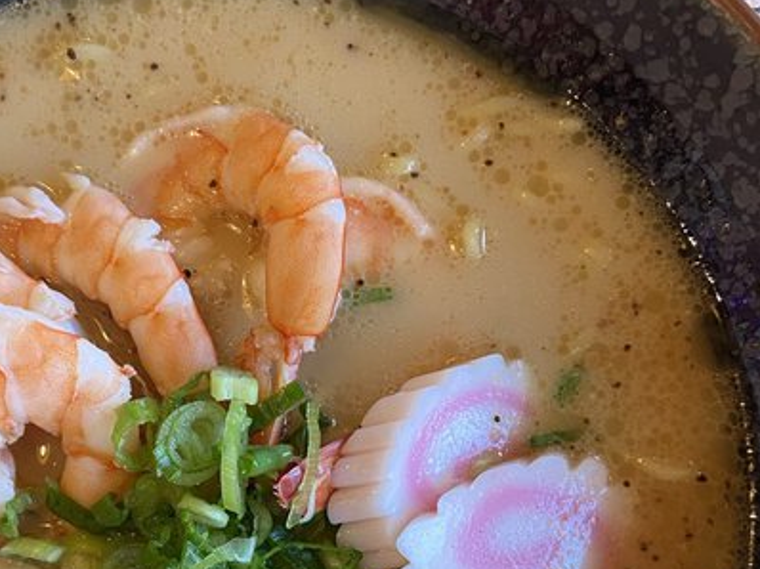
Quick check: how far is the shrimp @ 266,197 from the pink swirl fish cake @ 506,558?
Answer:
6.5 cm
